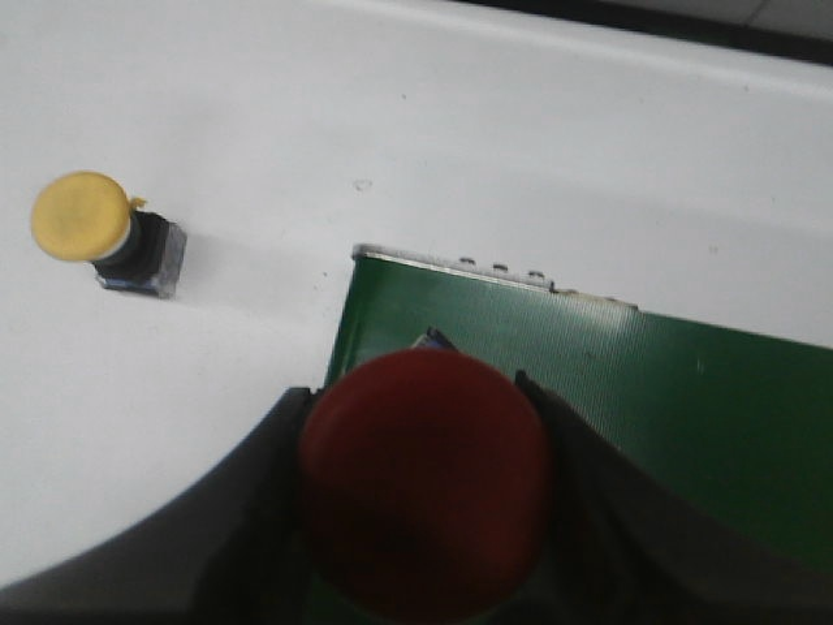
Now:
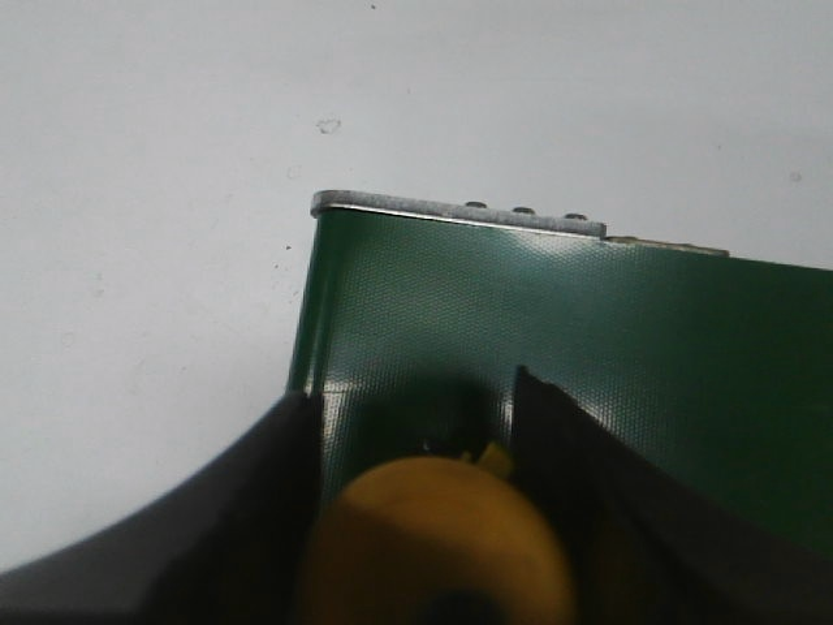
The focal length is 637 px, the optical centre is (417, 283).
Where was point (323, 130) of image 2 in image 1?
[358, 188]
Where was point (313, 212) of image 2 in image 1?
[352, 258]
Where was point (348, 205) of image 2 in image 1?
[377, 254]
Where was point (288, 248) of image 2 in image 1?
[325, 274]
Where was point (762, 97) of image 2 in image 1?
[696, 184]
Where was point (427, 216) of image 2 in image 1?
[433, 268]
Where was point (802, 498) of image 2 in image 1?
[676, 480]
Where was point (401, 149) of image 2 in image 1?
[416, 205]
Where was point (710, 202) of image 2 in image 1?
[649, 263]
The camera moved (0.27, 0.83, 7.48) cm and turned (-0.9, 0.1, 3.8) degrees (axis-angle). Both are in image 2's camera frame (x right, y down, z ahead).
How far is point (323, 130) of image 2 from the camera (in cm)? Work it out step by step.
In image 1: (358, 188)
Lens distortion: small
Corrected for the turn = (358, 188) rotated by (0.9, -0.1, -3.8) degrees = (350, 182)
Shift in y = 182 - 130 = 52 px
Pixels from centre = 182 - 283 = -101 px
Depth = (focal length · move down - pixels from centre · move ahead) / shift = (637 · 0.83 - (-101) · 7.48) / 52 = (528.71 - (-755.48)) / 52 = 1284.19 / 52 = 24.7 cm
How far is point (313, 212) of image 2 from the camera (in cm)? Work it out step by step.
In image 1: (352, 258)
Lens distortion: small
Corrected for the turn = (352, 258) rotated by (0.9, -0.1, -3.8) degrees = (349, 252)
Shift in y = 252 - 212 = 40 px
Pixels from centre = 252 - 283 = -31 px
Depth = (focal length · move down - pixels from centre · move ahead) / shift = (637 · 0.83 - (-31) · 7.48) / 40 = (528.71 - (-231.88)) / 40 = 760.59 / 40 = 19.0 cm
